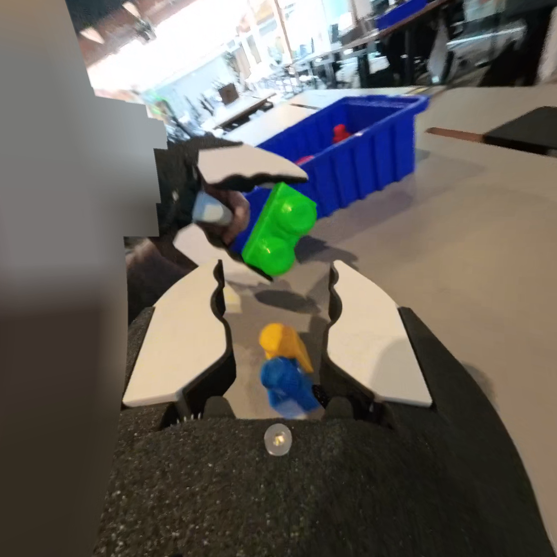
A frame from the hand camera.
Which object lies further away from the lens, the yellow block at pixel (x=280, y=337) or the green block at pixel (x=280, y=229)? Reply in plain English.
The yellow block, I'd say.
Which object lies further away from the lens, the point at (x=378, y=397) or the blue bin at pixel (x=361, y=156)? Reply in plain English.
The blue bin at pixel (x=361, y=156), I'd say.
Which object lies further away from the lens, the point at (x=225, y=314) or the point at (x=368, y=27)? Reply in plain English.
The point at (x=368, y=27), I'd say.
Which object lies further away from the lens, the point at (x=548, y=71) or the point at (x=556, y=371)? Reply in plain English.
The point at (x=548, y=71), I'd say.
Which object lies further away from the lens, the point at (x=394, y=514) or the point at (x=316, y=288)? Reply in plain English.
The point at (x=316, y=288), I'd say.
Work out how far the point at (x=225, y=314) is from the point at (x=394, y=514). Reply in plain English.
About 0.314 meters, straight-line.
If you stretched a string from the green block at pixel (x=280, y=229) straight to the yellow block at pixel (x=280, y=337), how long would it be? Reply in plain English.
My estimate is 0.092 meters.
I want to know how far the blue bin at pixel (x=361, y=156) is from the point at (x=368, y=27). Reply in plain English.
Around 3.683 meters, point to point.
